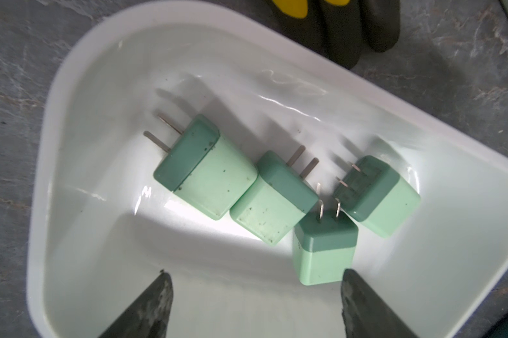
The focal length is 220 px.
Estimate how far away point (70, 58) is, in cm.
6.2
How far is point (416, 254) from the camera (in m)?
0.181
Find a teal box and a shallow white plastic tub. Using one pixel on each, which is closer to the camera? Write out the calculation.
Teal box: pixel (378, 199), depth: about 14.5 cm
Shallow white plastic tub: pixel (243, 290), depth: about 17.5 cm
Compare the depths: 14.5 < 17.5
Closer: teal box
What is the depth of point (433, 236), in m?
0.174
